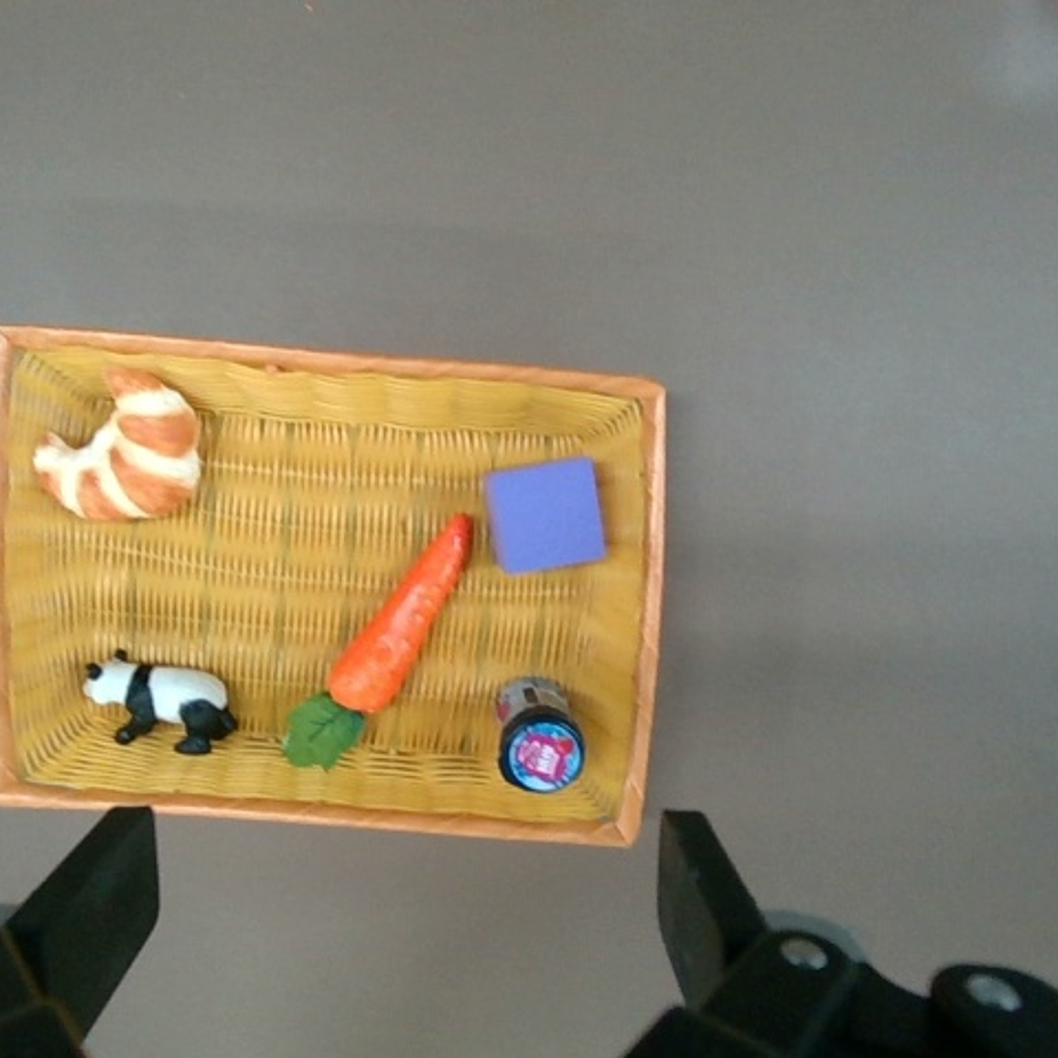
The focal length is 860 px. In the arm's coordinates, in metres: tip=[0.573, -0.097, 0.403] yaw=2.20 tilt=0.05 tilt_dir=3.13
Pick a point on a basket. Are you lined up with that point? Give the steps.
Basket: pixel (338, 457)
Spot straight below the gripper: (427, 611)
Gap right in the picture ≈ -0.057 m
Gap up in the picture ≈ 0.098 m
Picture right, in the arm's axes = (cos(yaw), sin(yaw)) = (cos(2.20), sin(2.20)) = (-0.589, 0.808)
Picture up, in the arm's axes = (-sin(yaw), cos(yaw)) = (-0.808, -0.589)
Move = gap right * picture right + gap up * picture up = -0.057 * (-0.589, 0.808) + 0.098 * (-0.808, -0.589) = (-0.046, -0.104) m
Goal = tip + move = (0.573, -0.097) + (-0.046, -0.104) = (0.527, -0.201) m
Distance to move = sqrt((-0.046)^2 + (-0.104)^2) = 0.114 m
Lined up (within 0.02 m)? 0.114 >= 0.02, so no
